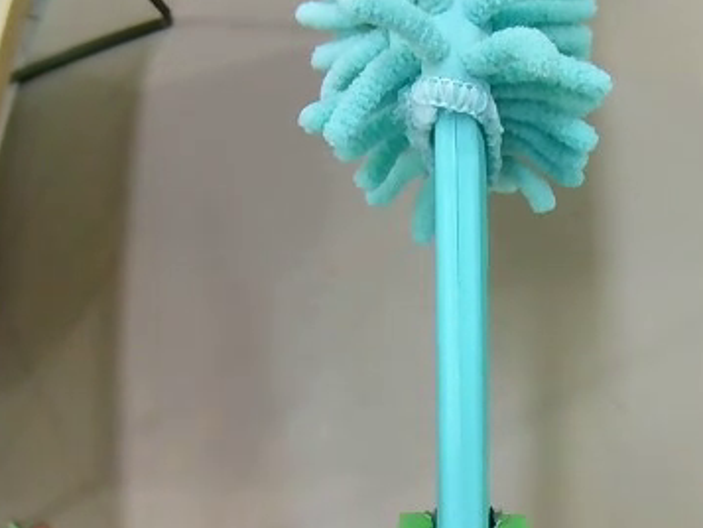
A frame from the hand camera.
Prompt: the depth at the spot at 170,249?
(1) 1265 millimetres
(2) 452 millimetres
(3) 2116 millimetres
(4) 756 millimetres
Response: 2

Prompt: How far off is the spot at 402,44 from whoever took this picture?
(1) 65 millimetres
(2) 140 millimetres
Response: 2

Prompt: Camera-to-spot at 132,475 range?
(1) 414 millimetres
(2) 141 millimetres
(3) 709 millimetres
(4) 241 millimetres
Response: 1

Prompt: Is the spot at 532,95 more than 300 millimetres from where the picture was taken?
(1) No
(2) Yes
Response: 1

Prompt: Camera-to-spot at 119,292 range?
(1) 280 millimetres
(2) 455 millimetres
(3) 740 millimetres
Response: 2

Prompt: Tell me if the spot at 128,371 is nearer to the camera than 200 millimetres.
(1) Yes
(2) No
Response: 2

